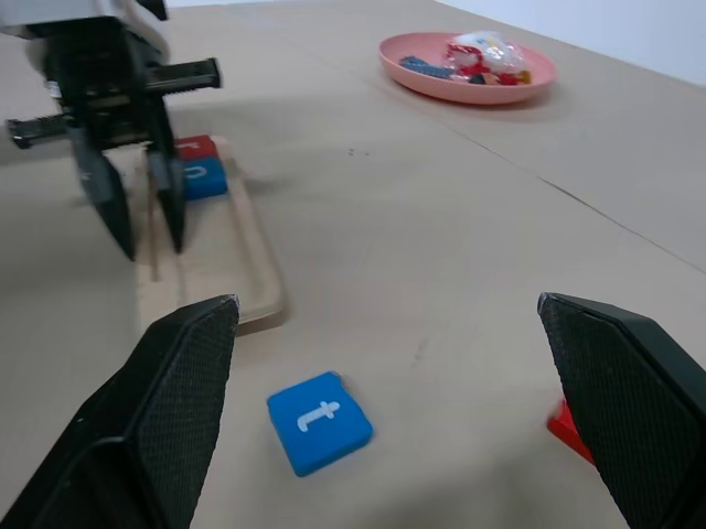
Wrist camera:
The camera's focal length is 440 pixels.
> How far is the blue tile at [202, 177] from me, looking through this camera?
From the viewpoint of this photo, the blue tile at [202, 177] is 10.0 in away.
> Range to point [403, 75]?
From the viewpoint of this photo, point [403, 75] is 16.6 in away.
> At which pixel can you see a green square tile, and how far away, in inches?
I can't find the green square tile in this picture.
